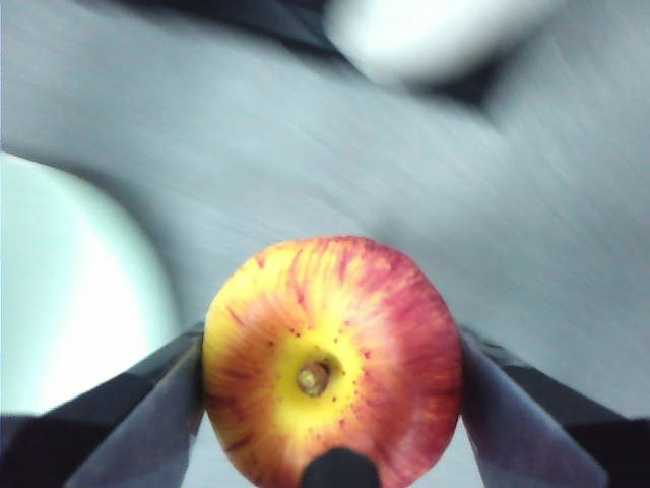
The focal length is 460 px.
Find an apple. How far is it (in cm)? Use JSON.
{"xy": [332, 345], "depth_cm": 10.3}
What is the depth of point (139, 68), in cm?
26.0
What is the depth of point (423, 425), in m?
0.101
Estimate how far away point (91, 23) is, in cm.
26.9
